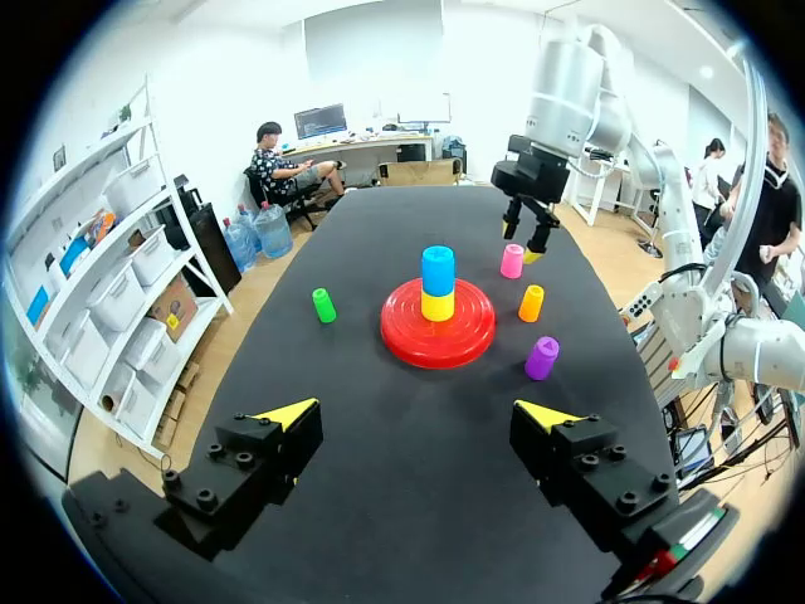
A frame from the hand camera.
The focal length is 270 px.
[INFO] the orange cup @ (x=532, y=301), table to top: 52 mm
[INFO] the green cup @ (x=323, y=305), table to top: 50 mm
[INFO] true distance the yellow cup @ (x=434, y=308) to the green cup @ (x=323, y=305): 171 mm
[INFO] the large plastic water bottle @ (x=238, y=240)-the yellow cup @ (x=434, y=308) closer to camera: The yellow cup
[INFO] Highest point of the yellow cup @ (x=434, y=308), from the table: 62 mm
